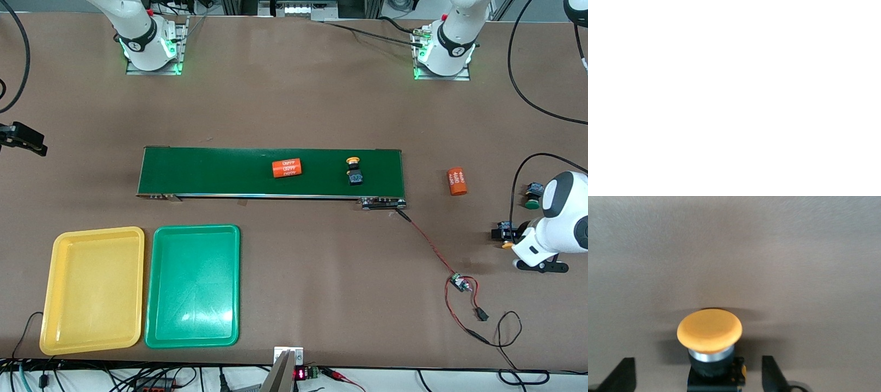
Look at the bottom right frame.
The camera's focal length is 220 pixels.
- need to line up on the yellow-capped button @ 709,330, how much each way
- 1 cm right, 4 cm up.
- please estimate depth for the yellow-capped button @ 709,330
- 13 cm.
